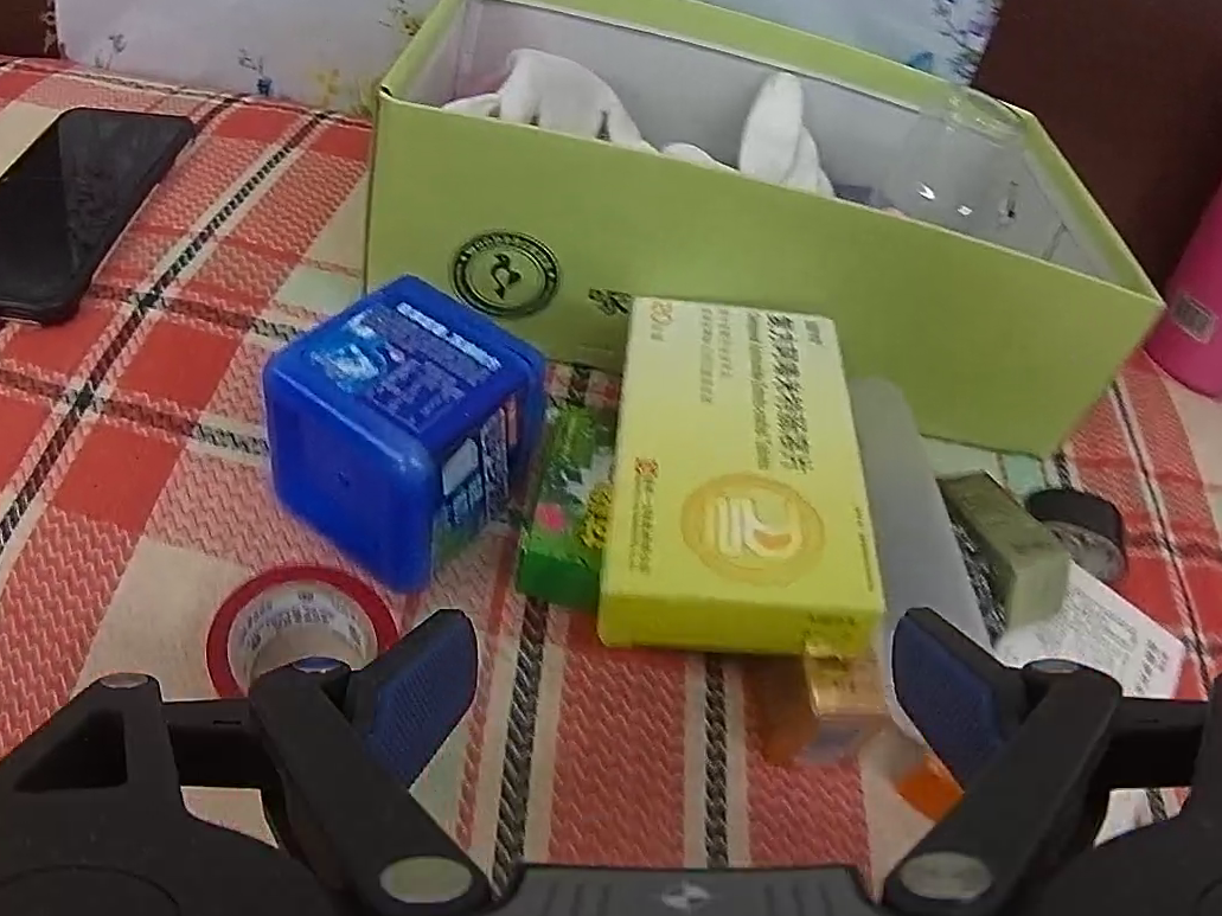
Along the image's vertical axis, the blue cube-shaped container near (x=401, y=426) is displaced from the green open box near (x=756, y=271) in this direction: down.
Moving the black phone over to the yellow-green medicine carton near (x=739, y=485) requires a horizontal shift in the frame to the right.
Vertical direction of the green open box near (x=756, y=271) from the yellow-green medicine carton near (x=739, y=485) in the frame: up
